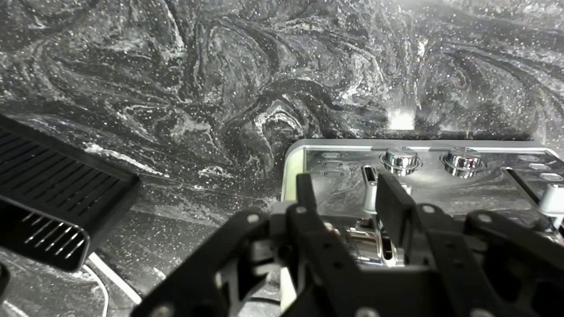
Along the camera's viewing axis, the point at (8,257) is 46.2 cm out.
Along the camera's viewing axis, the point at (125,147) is 37.5 cm out.
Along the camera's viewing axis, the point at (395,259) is 21.6 cm out.
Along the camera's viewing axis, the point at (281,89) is 33.6 cm out.
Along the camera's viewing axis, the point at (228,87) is 33.8 cm out.
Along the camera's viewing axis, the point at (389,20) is 30.3 cm out.
